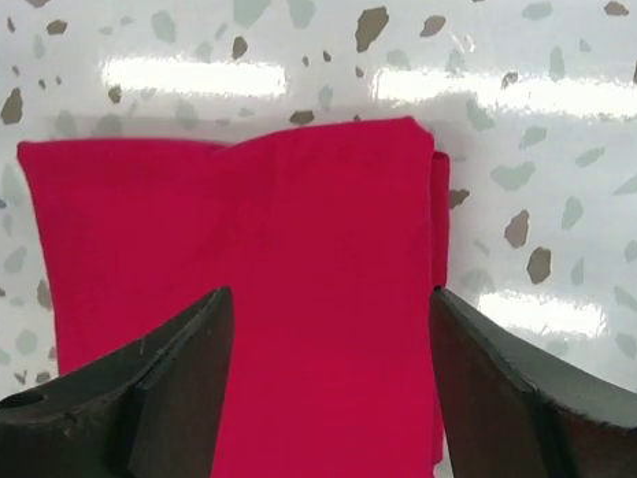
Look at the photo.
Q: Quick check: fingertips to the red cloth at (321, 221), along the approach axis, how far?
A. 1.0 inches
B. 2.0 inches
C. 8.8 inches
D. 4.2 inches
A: D
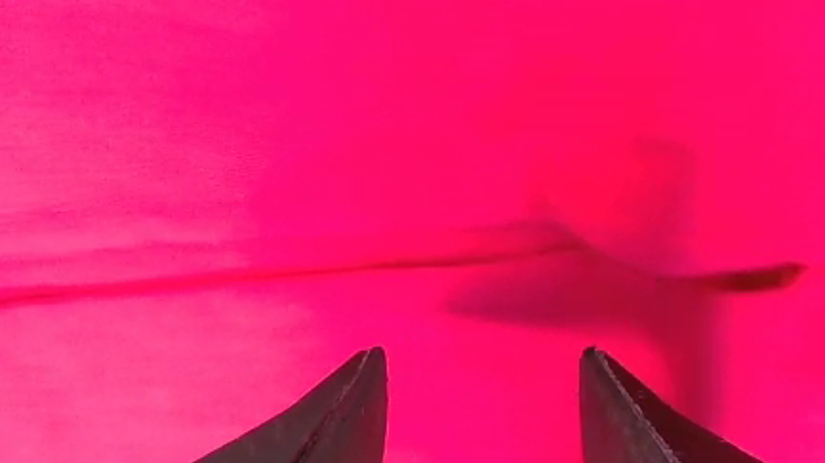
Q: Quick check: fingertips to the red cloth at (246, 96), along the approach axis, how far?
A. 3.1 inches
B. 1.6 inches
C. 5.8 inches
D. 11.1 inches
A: B
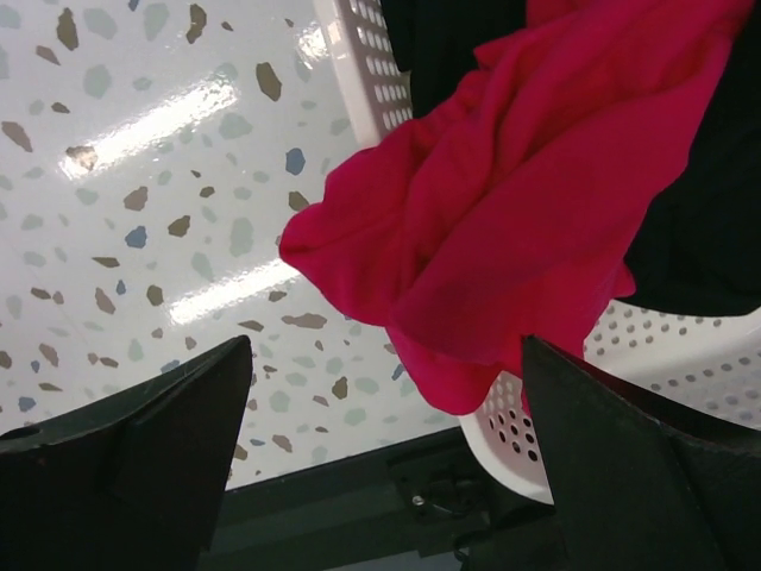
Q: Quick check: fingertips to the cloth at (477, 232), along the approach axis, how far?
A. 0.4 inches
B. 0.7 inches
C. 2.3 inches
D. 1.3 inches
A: D
